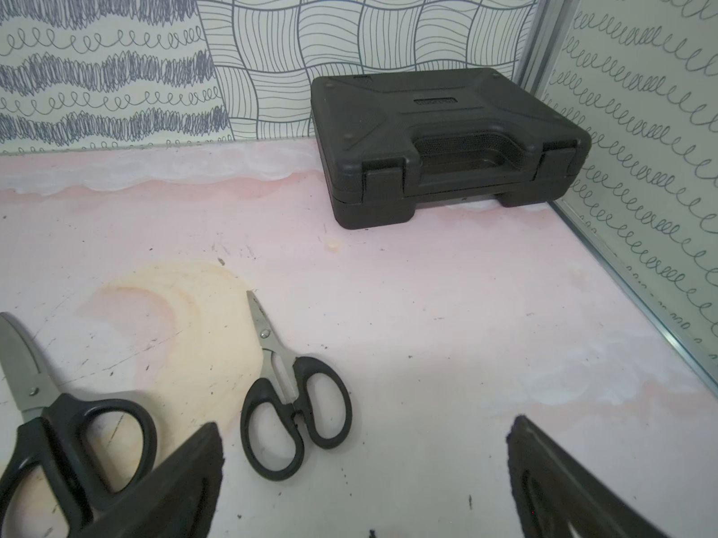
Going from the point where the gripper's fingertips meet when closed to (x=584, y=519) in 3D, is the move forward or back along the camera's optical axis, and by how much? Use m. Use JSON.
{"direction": "back", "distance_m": 0.032}

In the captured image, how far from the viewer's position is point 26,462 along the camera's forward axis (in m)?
0.15

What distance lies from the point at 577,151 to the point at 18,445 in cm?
41.9

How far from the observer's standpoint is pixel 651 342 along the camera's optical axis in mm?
205

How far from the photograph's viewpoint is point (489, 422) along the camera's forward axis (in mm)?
169

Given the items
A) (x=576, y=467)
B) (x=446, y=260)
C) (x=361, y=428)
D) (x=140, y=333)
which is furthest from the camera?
(x=446, y=260)

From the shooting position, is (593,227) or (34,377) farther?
(593,227)

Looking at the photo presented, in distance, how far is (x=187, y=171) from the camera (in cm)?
32.6

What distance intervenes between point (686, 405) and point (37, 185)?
0.56 meters

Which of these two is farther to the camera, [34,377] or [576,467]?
[34,377]

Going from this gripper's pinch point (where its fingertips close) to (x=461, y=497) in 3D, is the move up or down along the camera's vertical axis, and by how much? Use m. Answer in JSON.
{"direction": "down", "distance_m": 0.054}

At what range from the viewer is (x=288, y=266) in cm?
24.1

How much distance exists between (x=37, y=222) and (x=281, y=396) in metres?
0.28

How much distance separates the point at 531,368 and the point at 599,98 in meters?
0.31

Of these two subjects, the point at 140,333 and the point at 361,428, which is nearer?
the point at 361,428

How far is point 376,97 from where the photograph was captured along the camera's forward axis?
0.30 meters

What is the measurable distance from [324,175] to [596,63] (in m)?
0.32

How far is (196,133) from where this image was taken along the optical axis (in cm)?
38.9

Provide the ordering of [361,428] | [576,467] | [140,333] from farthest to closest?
1. [140,333]
2. [361,428]
3. [576,467]

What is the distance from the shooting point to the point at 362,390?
0.18m

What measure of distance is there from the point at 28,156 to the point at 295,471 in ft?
1.45

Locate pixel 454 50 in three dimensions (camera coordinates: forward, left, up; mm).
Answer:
(371, -119, 255)

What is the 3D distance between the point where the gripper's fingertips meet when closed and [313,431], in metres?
0.07

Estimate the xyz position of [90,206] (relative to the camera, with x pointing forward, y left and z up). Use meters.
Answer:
(0.287, 0.254, 0.056)

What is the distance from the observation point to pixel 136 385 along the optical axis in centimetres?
17.9

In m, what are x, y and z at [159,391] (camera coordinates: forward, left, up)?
(0.177, 0.116, -0.066)

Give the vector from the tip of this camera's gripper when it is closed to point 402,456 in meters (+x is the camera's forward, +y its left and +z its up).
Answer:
(0.062, -0.021, -0.042)
